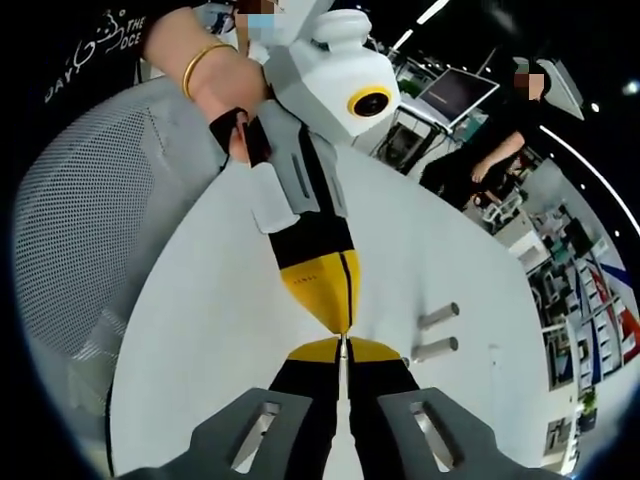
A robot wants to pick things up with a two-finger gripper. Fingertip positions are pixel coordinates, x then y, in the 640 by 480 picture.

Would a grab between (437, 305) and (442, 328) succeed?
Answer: Yes

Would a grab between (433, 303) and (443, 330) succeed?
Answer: Yes

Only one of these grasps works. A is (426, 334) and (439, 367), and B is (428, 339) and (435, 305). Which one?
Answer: A

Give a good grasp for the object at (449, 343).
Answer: [[432, 334], [438, 364]]

